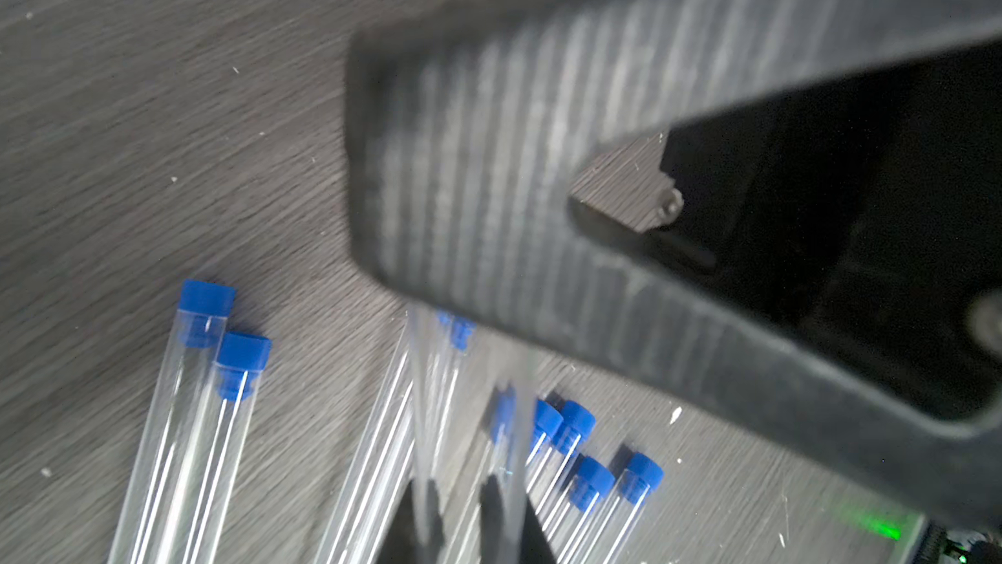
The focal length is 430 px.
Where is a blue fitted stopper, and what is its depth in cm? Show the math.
Location: (593, 477)
Endpoints: (577, 507), (601, 464)
Apparent size = √((601 - 577)² + (507 - 464)²) = 49 px
Physical size ≈ 2.2 cm
Distance = focal length · physical size / apparent size = 430 · 2.2 / 49 = 19.3 cm
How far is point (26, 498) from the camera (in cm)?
13.1
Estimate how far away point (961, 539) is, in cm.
31.8
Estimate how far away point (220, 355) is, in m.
0.147
